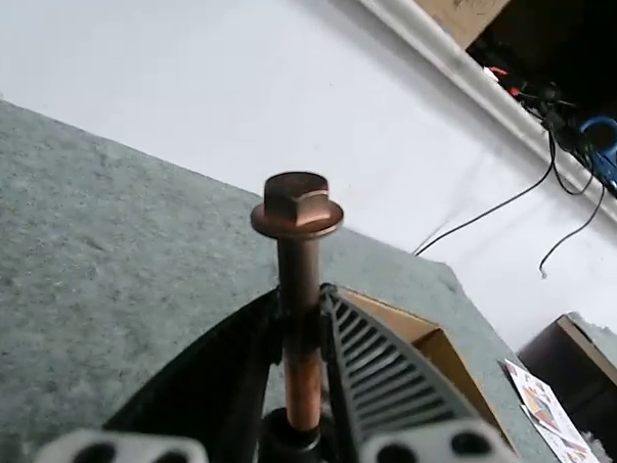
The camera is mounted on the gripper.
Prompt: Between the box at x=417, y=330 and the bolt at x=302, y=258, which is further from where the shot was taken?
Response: The box

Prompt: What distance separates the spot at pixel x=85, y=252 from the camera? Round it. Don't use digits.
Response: Twelve inches

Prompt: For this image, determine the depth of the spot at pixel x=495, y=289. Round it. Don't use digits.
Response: Thirty-six inches

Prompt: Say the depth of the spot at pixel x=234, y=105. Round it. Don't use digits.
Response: Nineteen inches

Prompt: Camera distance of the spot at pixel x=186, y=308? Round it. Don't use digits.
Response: Thirteen inches

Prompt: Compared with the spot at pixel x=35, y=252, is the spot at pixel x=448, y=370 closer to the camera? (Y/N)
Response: N

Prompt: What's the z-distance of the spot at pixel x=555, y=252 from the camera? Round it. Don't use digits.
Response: Thirty-six inches

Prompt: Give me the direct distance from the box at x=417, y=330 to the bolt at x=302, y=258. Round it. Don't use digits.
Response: Fifteen inches

